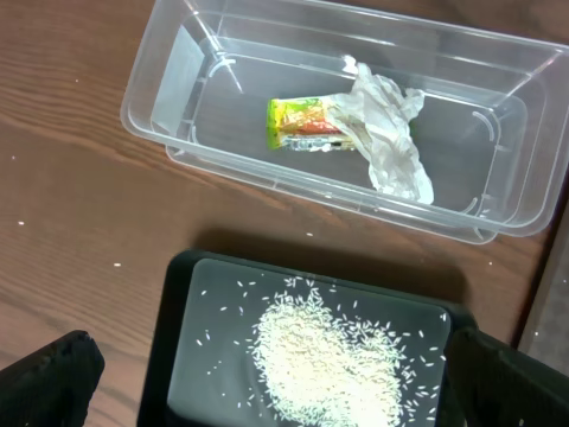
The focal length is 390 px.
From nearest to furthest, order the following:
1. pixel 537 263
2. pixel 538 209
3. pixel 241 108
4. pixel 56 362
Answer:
pixel 56 362, pixel 538 209, pixel 537 263, pixel 241 108

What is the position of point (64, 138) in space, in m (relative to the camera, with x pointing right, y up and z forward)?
(-0.254, 0.087, 0.431)

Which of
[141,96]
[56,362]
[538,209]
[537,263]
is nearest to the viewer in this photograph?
[56,362]

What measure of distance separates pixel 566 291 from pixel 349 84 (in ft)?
0.879

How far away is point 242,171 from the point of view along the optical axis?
38.5cm

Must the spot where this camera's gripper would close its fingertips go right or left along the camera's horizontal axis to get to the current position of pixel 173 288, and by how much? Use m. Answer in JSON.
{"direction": "left", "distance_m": 0.105}

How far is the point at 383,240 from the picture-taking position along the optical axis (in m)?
0.367

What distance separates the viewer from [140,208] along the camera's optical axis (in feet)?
1.337

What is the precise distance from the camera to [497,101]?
0.359 metres

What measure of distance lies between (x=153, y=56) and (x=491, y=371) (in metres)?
0.332

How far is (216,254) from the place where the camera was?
0.378 m

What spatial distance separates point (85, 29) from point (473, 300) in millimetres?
511

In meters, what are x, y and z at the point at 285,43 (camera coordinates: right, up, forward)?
(0.000, 0.172, 0.388)

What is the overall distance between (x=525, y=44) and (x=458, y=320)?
22.4 cm

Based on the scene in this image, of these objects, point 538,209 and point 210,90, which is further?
point 210,90

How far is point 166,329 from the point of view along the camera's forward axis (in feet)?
1.211

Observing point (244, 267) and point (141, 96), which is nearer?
point (141, 96)

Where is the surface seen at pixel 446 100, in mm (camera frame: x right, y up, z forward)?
(153, 107, 370)

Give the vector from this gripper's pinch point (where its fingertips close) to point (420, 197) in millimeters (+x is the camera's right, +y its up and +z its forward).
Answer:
(124, 48, 249)

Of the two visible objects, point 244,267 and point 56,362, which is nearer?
point 56,362

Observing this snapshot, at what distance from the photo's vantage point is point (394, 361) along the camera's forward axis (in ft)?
1.148

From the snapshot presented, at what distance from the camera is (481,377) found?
8.3 cm

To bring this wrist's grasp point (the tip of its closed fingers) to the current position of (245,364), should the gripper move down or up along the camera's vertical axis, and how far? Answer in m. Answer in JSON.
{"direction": "down", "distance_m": 0.112}

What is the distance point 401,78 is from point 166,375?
1.201 feet

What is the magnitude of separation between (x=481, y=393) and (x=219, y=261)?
318mm

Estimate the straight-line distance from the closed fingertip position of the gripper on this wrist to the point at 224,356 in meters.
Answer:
0.302

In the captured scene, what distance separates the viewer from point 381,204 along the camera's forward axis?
35.6cm
